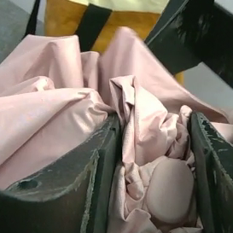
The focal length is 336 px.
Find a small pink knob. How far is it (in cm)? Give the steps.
Pixel: (172, 192)
Endpoints: (162, 222), (178, 159)
Apparent size = sqrt((178 - 162)**2 + (222 - 159)**2) = 65 px
True size ~ 2.3 cm
Depth = focal length * true size / apparent size = 336 * 2.3 / 65 = 11.9 cm
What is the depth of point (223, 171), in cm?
8.5
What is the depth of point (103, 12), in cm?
44.9
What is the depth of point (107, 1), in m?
0.656
